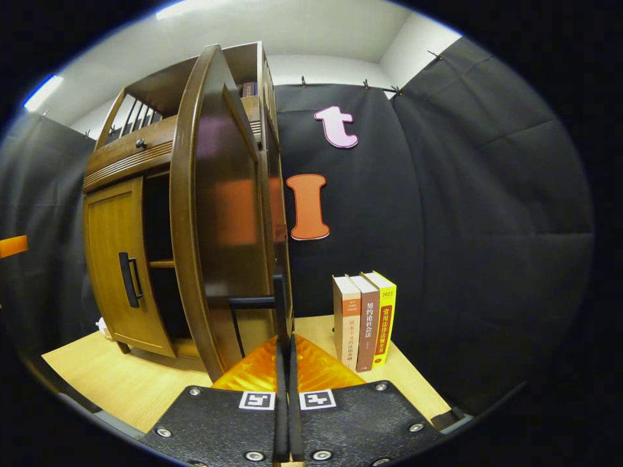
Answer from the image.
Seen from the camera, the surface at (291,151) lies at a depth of ninety-two centimetres.
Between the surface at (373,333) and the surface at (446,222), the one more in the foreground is the surface at (373,333).
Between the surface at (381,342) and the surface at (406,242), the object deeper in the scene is the surface at (406,242).
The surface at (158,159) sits thirty-three centimetres from the camera.
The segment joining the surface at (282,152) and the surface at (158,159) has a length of sixty-six centimetres.
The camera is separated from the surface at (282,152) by ninety-two centimetres.
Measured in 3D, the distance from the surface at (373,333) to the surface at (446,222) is sixty-seven centimetres.
